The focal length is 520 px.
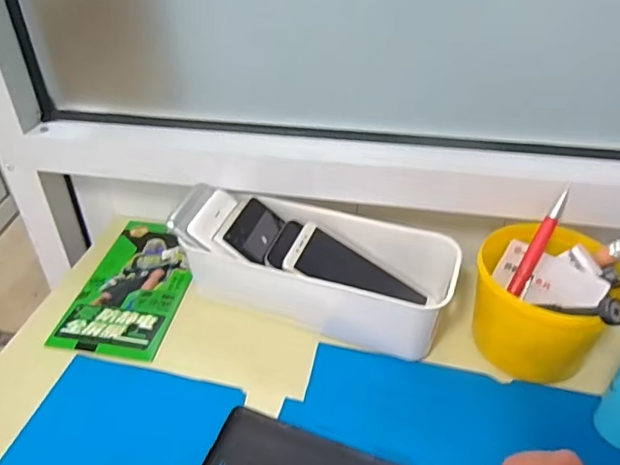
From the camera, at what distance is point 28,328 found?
489mm

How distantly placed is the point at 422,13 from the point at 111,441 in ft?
2.164

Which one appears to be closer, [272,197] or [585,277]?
[585,277]

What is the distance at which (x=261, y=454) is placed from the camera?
39.4 centimetres

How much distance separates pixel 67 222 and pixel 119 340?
0.743ft

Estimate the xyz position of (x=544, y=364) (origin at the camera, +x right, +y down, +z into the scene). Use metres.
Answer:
(0.187, 0.106, 0.440)

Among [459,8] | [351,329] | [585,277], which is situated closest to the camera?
[585,277]

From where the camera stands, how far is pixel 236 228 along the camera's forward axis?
1.563 ft

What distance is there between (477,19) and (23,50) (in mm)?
592

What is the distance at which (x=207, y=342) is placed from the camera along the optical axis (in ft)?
1.577

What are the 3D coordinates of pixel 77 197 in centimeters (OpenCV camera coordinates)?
(-29.4, -4.4, 63.7)

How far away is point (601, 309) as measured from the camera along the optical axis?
0.375 meters

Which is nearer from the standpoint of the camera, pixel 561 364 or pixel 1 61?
pixel 561 364

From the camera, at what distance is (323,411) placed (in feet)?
1.430

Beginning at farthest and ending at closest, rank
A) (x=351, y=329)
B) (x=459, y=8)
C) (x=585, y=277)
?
(x=459, y=8), (x=351, y=329), (x=585, y=277)

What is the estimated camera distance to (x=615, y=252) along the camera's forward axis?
0.425 meters

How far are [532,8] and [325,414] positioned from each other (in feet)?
2.055

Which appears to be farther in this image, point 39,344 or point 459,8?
point 459,8

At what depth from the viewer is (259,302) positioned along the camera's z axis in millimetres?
507

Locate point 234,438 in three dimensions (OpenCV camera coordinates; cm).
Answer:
(-5.8, 15.6, 40.0)

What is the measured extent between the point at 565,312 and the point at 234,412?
262mm

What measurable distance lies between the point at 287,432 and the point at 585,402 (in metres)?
0.240

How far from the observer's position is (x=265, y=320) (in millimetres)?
503
